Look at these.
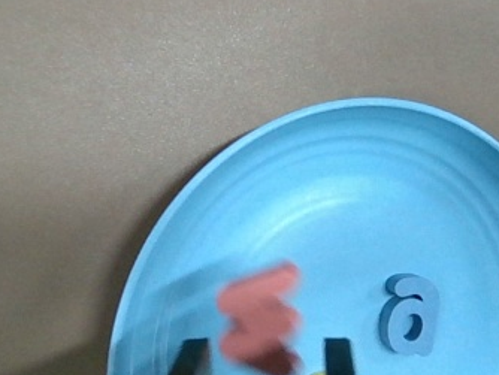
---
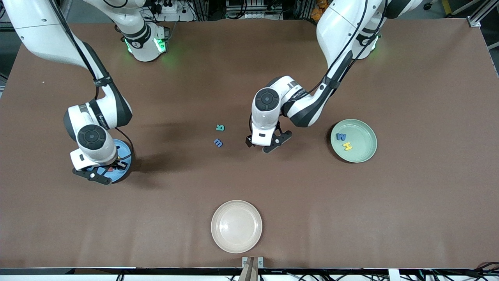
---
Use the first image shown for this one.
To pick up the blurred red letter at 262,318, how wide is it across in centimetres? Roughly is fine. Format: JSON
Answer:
{"value_cm": 3}
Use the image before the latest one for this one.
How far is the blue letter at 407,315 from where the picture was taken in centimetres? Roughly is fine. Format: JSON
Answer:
{"value_cm": 24}
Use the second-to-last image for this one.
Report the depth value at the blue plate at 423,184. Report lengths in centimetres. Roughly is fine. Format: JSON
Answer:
{"value_cm": 25}
